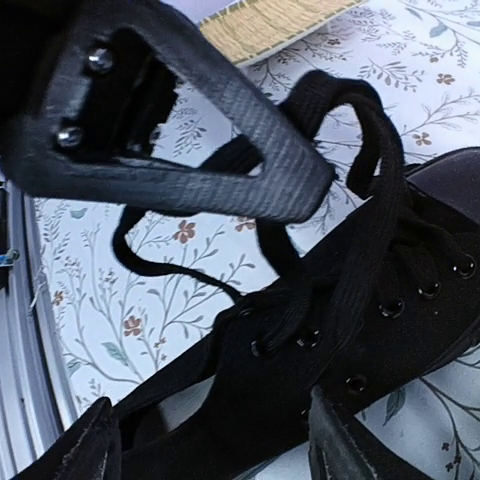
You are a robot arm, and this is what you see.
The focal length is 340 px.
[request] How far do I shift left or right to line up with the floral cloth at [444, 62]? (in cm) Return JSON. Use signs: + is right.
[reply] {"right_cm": 20.6}
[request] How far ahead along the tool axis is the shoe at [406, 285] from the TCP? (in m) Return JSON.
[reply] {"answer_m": 0.034}
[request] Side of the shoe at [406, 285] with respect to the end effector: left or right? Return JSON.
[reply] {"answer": "right"}
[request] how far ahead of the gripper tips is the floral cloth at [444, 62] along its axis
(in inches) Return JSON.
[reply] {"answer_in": 8.0}
